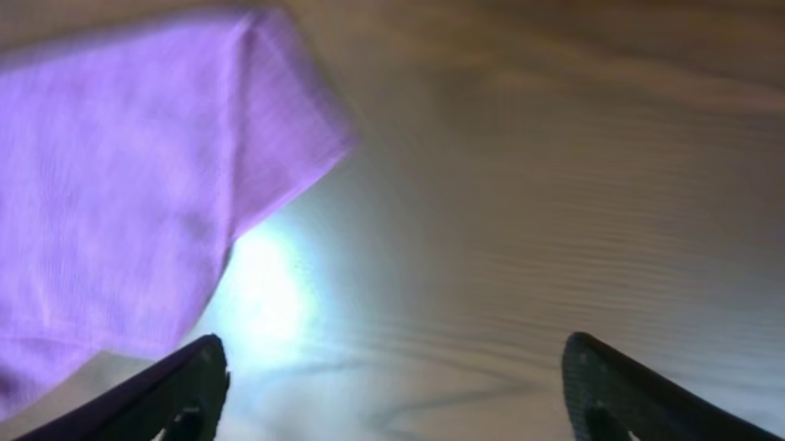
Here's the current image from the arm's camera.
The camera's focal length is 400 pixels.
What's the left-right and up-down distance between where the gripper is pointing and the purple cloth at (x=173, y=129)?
0.115 metres left, then 0.027 metres up
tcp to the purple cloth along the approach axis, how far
0.137 metres
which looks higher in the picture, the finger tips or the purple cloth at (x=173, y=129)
the purple cloth at (x=173, y=129)
